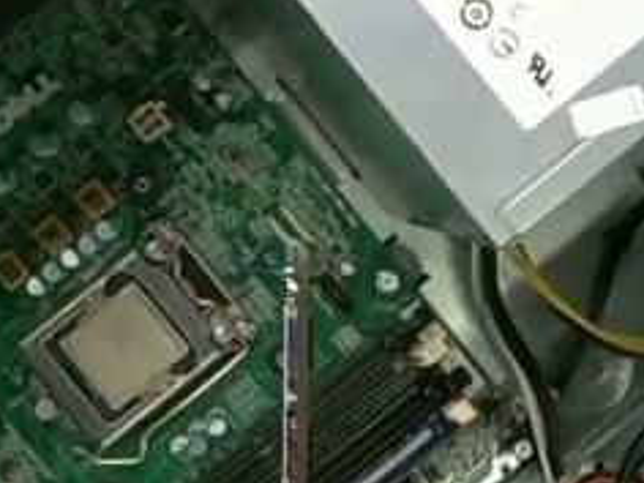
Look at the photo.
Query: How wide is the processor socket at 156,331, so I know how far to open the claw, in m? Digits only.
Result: 0.065
